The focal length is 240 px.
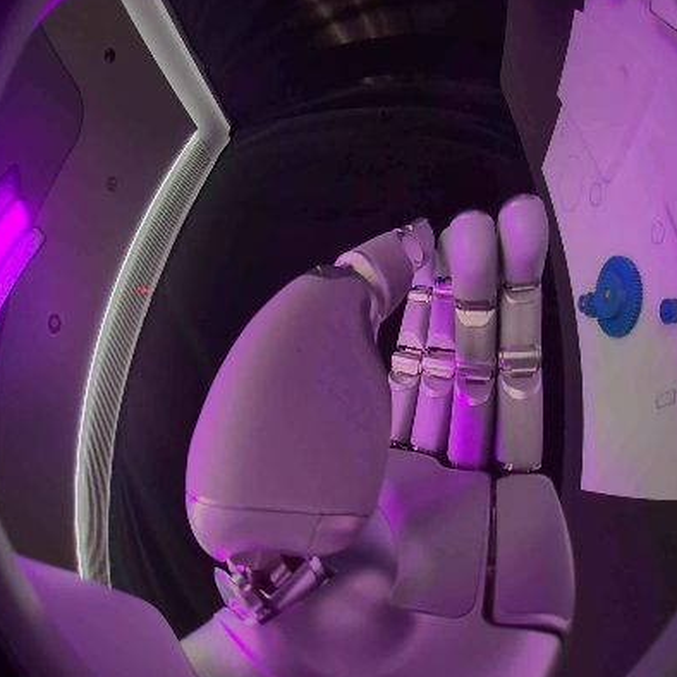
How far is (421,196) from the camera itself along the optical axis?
24.17 inches

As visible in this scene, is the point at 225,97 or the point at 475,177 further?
the point at 225,97

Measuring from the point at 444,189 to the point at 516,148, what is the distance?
33.7 centimetres

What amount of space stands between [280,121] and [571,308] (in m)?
1.556

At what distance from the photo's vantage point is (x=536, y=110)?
0.766ft

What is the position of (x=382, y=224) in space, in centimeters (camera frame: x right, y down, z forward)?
(12.5, -26.8, 63.5)

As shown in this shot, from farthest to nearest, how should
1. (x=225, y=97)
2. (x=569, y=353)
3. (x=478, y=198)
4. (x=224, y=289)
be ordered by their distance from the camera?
(x=225, y=97), (x=224, y=289), (x=478, y=198), (x=569, y=353)

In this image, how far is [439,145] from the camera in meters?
0.651

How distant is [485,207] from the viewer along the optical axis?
52.7cm

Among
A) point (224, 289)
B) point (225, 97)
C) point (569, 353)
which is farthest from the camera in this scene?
point (225, 97)

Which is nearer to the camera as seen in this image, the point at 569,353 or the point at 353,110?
the point at 569,353

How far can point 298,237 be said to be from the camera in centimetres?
74.7

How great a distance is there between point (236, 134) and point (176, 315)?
1205 mm

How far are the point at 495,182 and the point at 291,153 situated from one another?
35.18 inches

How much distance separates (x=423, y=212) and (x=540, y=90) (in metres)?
0.408

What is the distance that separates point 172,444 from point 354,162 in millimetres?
1075

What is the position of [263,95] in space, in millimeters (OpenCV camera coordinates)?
(-556, -1304, 1200)

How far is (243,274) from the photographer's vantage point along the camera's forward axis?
2.635 ft

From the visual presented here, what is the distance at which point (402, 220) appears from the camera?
0.615 metres

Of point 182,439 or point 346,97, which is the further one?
point 346,97

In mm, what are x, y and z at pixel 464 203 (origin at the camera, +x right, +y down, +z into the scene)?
(360, -309, 554)

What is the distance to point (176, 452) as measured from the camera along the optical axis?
0.695 m

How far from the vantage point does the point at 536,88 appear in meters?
0.215
